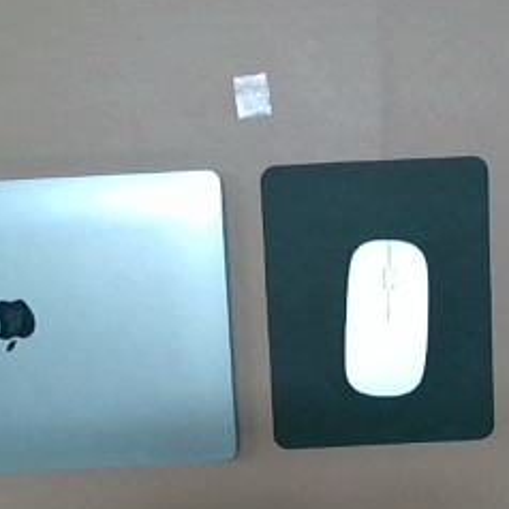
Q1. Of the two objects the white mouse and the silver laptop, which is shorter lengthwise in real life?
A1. The white mouse

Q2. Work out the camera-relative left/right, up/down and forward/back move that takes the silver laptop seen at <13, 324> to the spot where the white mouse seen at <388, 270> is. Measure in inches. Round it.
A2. Right by 11 in, up by 2 in and forward by 0 in

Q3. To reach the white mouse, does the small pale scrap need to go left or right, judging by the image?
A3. Right

